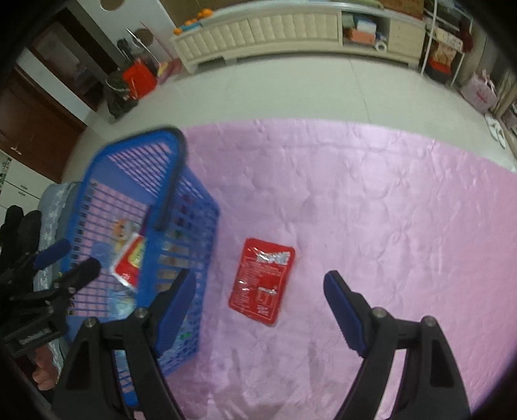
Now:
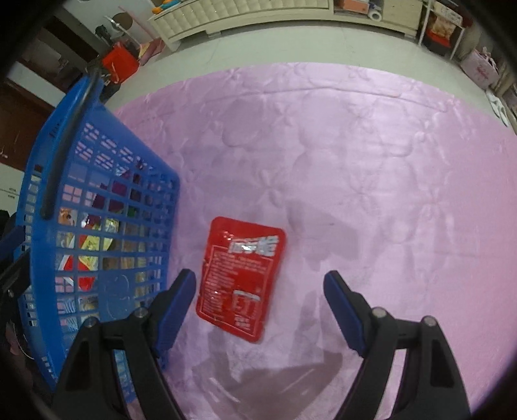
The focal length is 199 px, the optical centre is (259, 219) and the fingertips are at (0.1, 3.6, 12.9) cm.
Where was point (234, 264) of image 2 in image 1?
[260, 269]
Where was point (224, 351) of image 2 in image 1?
[247, 333]
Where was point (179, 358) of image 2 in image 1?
[208, 342]
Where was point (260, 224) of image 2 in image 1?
[278, 244]
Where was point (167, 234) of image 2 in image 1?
[209, 247]
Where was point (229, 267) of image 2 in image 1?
[257, 272]
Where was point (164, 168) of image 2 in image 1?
[209, 198]
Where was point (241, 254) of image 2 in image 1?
[265, 263]
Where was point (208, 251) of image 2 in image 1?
[242, 260]
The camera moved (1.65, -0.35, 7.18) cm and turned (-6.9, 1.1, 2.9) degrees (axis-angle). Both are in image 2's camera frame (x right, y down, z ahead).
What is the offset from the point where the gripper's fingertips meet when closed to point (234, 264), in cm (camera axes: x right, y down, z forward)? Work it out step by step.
In image 1: (260, 269)
Lens distortion: small
With the camera's turn undone = (260, 269) rotated by (6.9, -1.1, -2.9) degrees = (258, 244)
Disparity in x = 258 - 234 = 24 px
Pixels from centre = 258 - 259 = -1 px
Depth = (focal length × move right - pixels from centre × move ahead) / disparity = (199 × 1.65 - (-1) × 7.18) / 24 = (328.35 - (-7.18)) / 24 = 335.53 / 24 = 14.0 cm
Right of the camera = (x - centre x) × depth / focal length = (234 - 259) × 14.0 / 199 = -1.8 cm
Down from the camera = (y - centre y) × depth / focal length = (264 - 219) × 14.0 / 199 = 3.2 cm
From the fingertips = (right, down, depth) - fingertips = (-1.8, 3.2, 14.0) - (0.1, 3.6, 12.9) = (-1.9, -0.4, 1.1) cm
Between the fingers? maybe
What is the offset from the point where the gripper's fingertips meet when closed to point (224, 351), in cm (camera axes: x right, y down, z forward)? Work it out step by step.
In image 1: (247, 333)
Lens distortion: too large to triangulate
Estimated depth ≈ 13.0 cm
Right of the camera ≈ -2.8 cm
Down from the camera ≈ 10.5 cm
From the fingertips = (right, down, depth) - fingertips = (-2.8, 10.5, 13.0) - (0.1, 3.6, 12.9) = (-2.9, 6.9, 0.1) cm
Between the fingers? no
